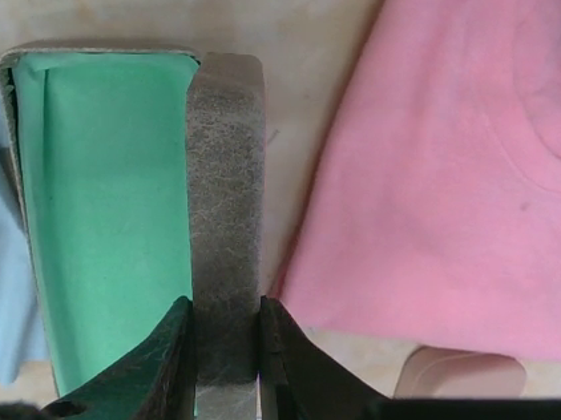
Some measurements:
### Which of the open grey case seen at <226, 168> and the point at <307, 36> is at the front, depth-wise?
The open grey case seen at <226, 168>.

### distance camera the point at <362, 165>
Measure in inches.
8.5 in.

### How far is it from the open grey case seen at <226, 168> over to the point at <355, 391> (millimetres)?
53 mm.

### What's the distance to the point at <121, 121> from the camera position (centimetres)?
18.1 cm.

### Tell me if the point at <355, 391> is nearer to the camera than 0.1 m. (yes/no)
Yes.

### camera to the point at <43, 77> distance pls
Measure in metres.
0.169 m.

